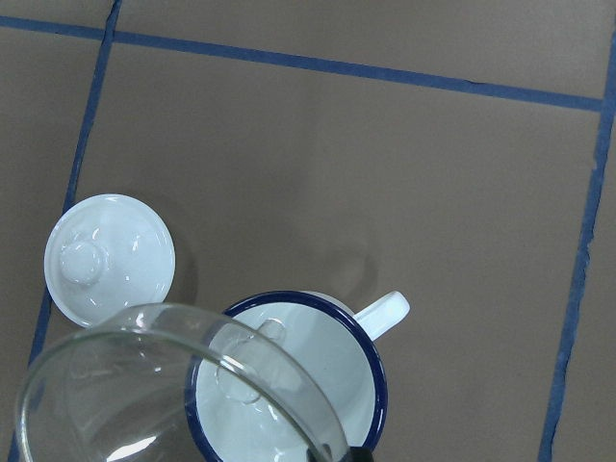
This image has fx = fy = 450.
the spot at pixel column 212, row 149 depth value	14.2 in
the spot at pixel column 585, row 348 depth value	12.4 in
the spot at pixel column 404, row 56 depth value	13.6 in
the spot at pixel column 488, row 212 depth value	13.0 in
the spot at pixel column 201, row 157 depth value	14.2 in
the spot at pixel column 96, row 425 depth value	8.5 in
